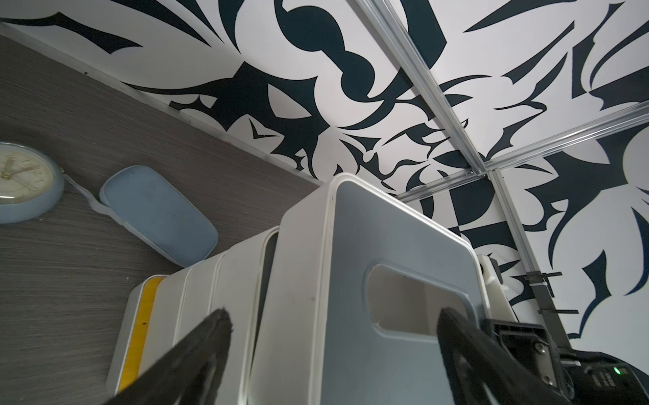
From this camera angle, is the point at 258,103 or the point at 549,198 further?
the point at 549,198

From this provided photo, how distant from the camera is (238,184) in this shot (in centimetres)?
52.9

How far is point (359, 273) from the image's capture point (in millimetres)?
127

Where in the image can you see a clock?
(24, 182)

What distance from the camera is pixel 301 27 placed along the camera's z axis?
0.366 meters

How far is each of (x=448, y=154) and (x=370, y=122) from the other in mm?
302

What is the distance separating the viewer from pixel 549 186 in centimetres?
63.9

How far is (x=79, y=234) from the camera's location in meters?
0.316

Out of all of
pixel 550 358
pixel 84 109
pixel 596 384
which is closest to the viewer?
pixel 550 358

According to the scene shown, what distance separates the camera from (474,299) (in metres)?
0.197

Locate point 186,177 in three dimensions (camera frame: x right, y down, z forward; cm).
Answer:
(-28.3, -3.2, 44.4)

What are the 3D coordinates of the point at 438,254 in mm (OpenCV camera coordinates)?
(86, 45, 182)

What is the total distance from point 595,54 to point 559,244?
417 millimetres

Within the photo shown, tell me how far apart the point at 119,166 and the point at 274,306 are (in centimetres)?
41.0

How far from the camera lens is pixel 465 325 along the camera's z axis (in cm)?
8.3

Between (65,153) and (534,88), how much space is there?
0.866 meters

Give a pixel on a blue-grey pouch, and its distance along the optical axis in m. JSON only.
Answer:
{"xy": [158, 213], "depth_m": 0.357}

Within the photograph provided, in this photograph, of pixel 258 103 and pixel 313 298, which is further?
pixel 258 103

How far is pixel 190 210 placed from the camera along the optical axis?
394mm
